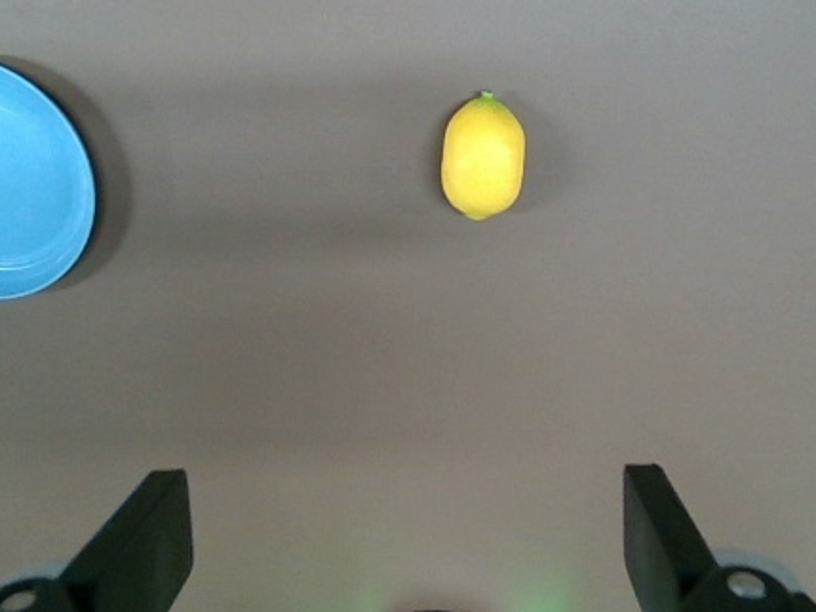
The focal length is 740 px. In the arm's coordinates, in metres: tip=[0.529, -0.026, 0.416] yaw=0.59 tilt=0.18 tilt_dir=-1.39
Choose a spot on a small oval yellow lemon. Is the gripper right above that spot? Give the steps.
Small oval yellow lemon: at (484, 137)
Where the gripper would land: (473, 149)
Gap right in the picture ≈ 0.007 m
Gap up in the picture ≈ 0.009 m
Picture right, in the arm's axes = (cos(yaw), sin(yaw)) = (cos(0.59), sin(0.59)) = (0.831, 0.556)
Picture up, in the arm's axes = (-sin(yaw), cos(yaw)) = (-0.556, 0.831)
Move = gap right × picture right + gap up × picture up = 0.007 × (0.831, 0.556) + 0.009 × (-0.556, 0.831) = (0.001, 0.011) m
Target = tip + move = (0.529, -0.026) + (0.001, 0.011) = (0.530, -0.015) m
Distance to move = √(0.001² + 0.011²) = 0.011 m
Lined up (within 0.02 m)? 0.011 < 0.02, so yes
